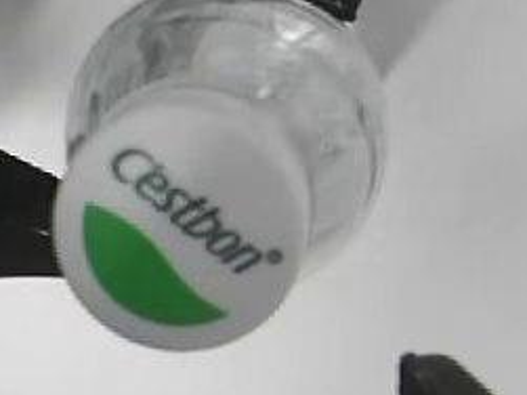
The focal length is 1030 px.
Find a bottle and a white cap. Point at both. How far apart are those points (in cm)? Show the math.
Bottle: at (229, 108), depth ≈ 12.8 cm
White cap: at (181, 209), depth ≈ 12.8 cm
Gap across the image ≈ 1.4 cm
Depth gap = 12.8 - 12.8 = 0.0 cm
Total distance = sqrt(gap across the image^2 + depth gap^2) = sqrt(1.4^2 + 0.0^2) = 1.4 cm
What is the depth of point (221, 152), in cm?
12.7
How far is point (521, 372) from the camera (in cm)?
30.3
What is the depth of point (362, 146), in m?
0.180
